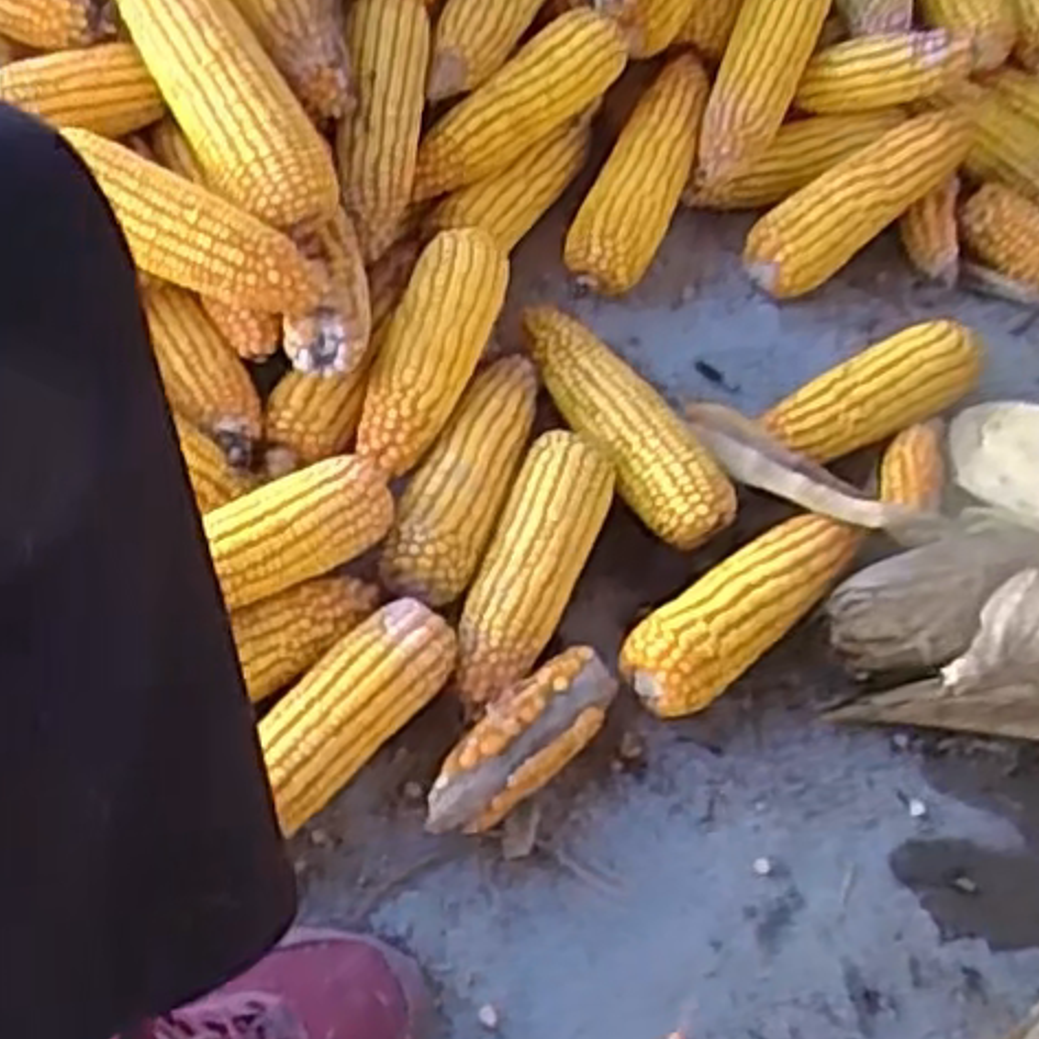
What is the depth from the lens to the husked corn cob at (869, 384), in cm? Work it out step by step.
Opposite edges: (779, 441), (977, 342)
True size across the line of sight ≈ 13.6 cm
Size in pixels = sqrt((977 - 779)^2 + (441 - 342)^2) = 221 px
Focal length ≈ 1360 px
Distance = focal length * true size / size in pixels = 1360 * 13.6 / 221 = 83.7 cm
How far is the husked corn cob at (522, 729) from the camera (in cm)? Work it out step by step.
Opposite edges: (424, 826), (610, 669)
True size across the line of sight ≈ 12.6 cm
Size in pixels = sqrt((610 - 424)^2 + (826 - 669)^2) = 243 px
Distance = focal length * true size / size in pixels = 1360 * 12.6 / 243 = 70.5 cm
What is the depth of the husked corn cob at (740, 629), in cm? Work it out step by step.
Opposite edges: (638, 699), (852, 527)
True size across the line of sight ≈ 15.1 cm
Size in pixels = sqrt((852 - 638)^2 + (699 - 527)^2) = 275 px
Distance = focal length * true size / size in pixels = 1360 * 15.1 / 275 = 74.7 cm
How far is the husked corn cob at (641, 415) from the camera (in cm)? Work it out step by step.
Opposite edges: (529, 308), (710, 539)
True size across the line of sight ≈ 17.4 cm
Size in pixels = sqrt((710 - 529)^2 + (539 - 308)^2) = 293 px
Distance = focal length * true size / size in pixels = 1360 * 17.4 / 293 = 80.8 cm
